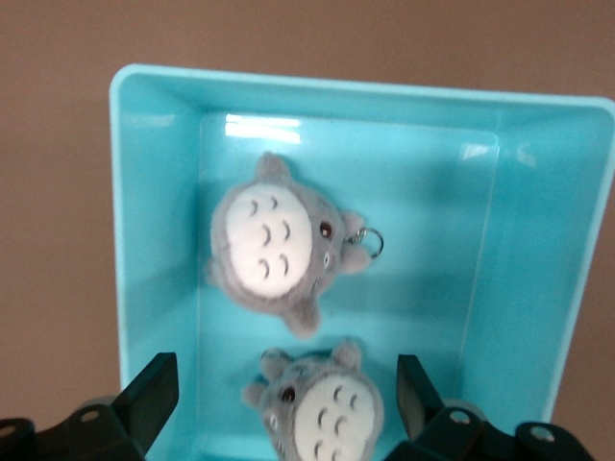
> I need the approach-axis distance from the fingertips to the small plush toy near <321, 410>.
around 8.7 cm
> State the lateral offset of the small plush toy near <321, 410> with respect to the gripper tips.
right by 1.8 cm
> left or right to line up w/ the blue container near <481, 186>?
right
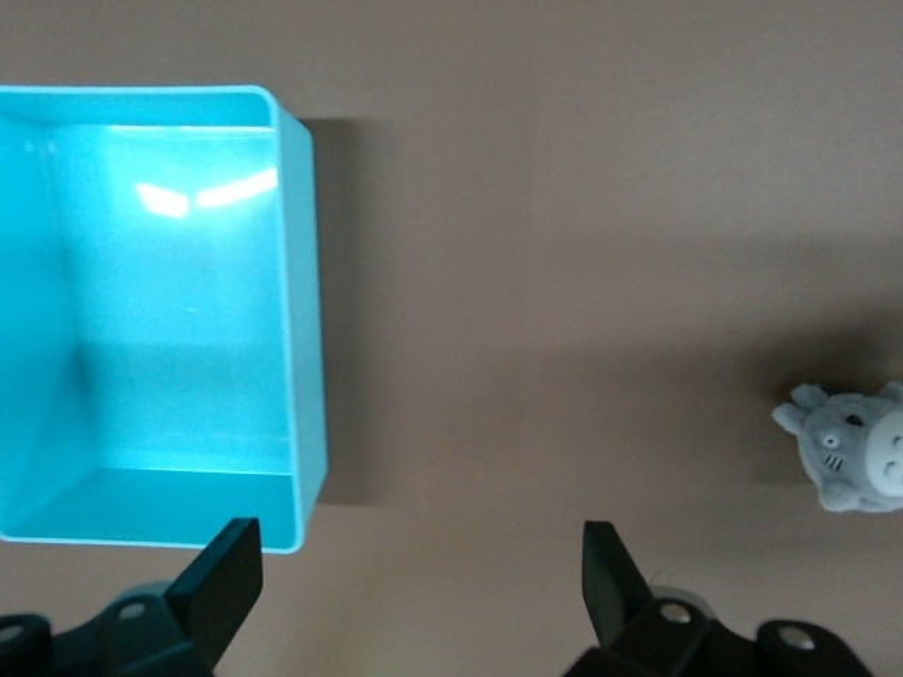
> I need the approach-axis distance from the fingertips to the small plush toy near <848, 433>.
around 24.7 cm
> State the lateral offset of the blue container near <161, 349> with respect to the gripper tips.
left by 24.7 cm
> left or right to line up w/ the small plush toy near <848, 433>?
right
